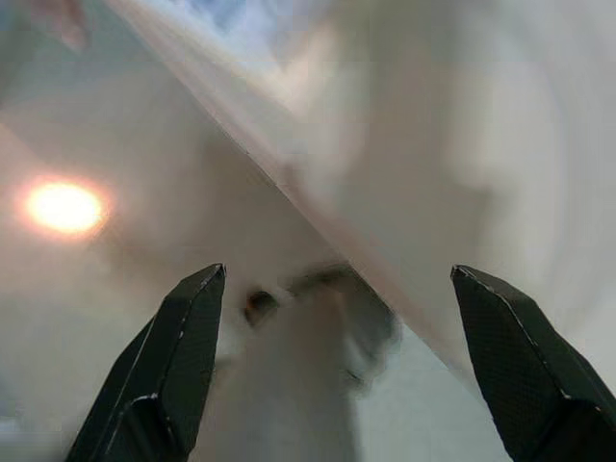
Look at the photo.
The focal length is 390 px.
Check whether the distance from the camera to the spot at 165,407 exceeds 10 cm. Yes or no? no
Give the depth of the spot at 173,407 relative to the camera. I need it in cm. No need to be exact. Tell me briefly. I'd estimate 7 cm.
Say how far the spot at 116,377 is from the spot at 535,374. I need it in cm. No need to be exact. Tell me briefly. Approximately 8 cm.
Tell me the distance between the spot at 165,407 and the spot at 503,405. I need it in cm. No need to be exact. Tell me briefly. It's about 7 cm.
